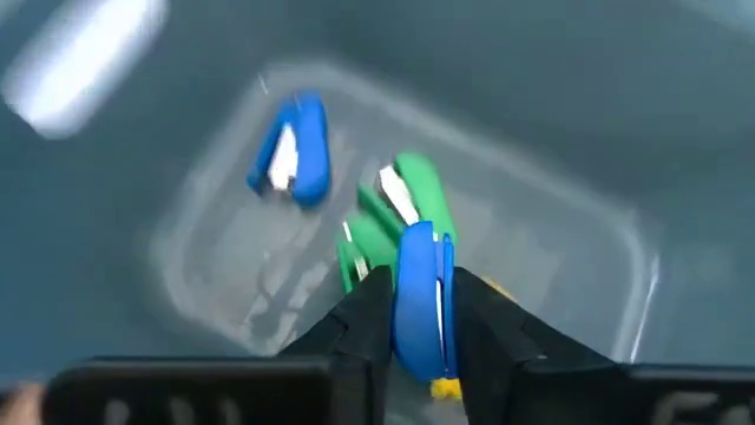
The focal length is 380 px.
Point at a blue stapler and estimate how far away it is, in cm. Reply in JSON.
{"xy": [291, 163], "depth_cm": 13.2}
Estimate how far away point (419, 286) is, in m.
0.09
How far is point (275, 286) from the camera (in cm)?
12.7
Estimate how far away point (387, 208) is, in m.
0.13
